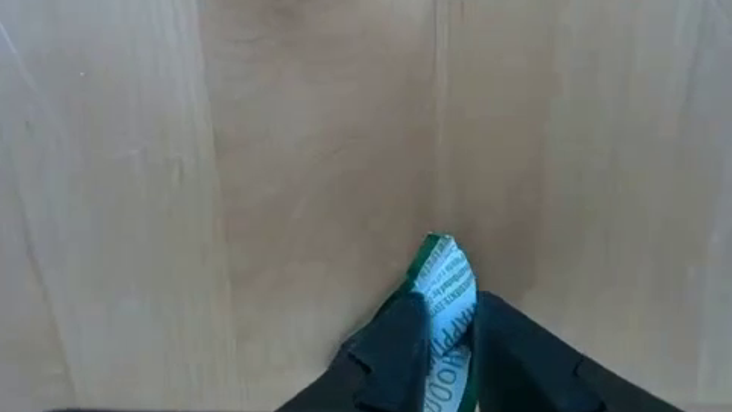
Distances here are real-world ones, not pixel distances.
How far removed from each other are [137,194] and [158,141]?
0.52 inches

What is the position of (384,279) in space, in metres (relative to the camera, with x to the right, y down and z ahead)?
(0.004, 0.016, 0.107)

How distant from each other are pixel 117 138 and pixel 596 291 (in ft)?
0.35

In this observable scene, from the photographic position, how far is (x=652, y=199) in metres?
0.10

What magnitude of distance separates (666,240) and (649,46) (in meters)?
0.04

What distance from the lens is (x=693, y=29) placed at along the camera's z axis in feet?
0.29

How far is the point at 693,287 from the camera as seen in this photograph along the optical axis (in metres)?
0.10

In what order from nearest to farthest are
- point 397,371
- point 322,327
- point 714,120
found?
point 397,371 < point 714,120 < point 322,327

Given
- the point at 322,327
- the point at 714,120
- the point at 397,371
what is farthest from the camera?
the point at 322,327

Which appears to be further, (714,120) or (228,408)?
(228,408)

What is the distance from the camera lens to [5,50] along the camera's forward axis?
0.10m

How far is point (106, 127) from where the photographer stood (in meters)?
0.10

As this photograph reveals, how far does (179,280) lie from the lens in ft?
0.37

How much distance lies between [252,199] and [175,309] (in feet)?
0.11

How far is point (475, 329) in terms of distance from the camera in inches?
3.62

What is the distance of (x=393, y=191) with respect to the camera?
4.00 inches

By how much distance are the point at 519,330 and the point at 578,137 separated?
4.0cm

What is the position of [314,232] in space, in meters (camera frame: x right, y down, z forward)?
(-0.011, 0.006, 0.106)

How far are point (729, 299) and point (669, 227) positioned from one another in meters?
0.02

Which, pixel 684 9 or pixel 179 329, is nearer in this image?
pixel 684 9

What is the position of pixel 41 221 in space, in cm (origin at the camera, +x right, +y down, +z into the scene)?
(-7.3, 0.4, 11.3)

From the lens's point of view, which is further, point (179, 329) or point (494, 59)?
point (179, 329)

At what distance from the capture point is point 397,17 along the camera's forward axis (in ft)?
0.30
